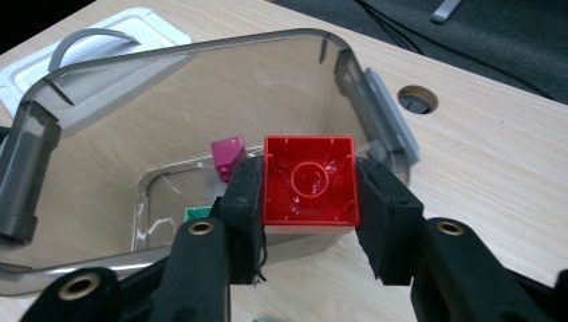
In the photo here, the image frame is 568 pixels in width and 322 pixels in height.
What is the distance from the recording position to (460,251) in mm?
60

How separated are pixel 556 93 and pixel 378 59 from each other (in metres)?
1.305

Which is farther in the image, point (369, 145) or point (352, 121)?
point (352, 121)

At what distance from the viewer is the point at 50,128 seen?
210mm

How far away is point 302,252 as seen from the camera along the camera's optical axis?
25.5cm

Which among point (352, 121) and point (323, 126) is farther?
point (323, 126)

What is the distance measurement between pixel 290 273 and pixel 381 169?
19.4 centimetres

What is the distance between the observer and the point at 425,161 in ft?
1.033

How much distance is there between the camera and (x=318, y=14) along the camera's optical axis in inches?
60.62

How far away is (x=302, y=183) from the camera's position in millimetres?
107

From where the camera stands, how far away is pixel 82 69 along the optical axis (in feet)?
0.704

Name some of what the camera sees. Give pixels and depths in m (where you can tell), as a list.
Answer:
- red brick (308, 181): 0.106 m
- clear bin (201, 51)

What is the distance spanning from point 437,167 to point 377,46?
0.204 metres

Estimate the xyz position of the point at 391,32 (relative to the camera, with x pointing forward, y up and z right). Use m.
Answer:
(1.442, 0.636, 0.539)

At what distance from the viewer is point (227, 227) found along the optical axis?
0.237 ft

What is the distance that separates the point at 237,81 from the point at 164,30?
0.864ft

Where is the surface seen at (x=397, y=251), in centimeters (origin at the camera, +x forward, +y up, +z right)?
(7.5, -2.3, 2.9)

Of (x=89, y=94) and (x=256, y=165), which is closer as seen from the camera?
(x=256, y=165)
